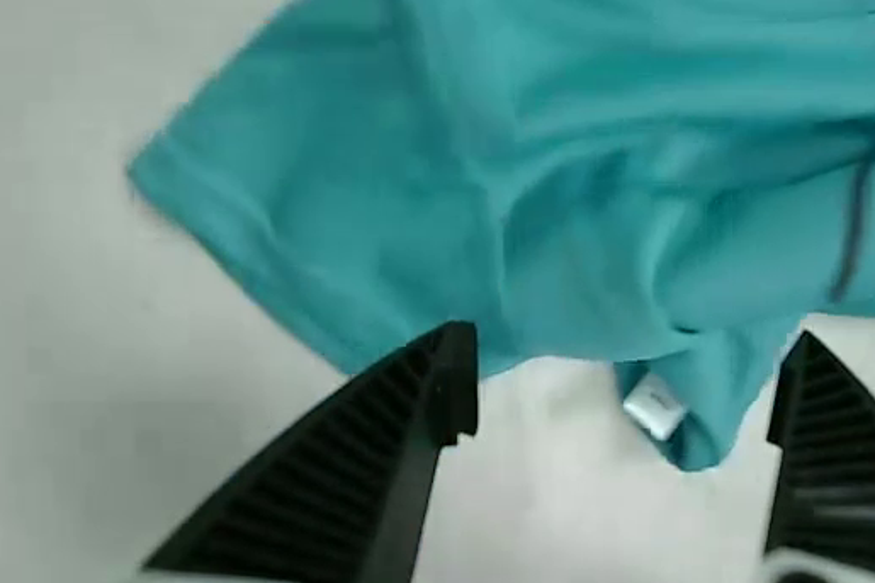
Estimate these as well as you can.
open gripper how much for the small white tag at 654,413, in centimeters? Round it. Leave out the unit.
2
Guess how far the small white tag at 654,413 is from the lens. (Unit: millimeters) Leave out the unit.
241
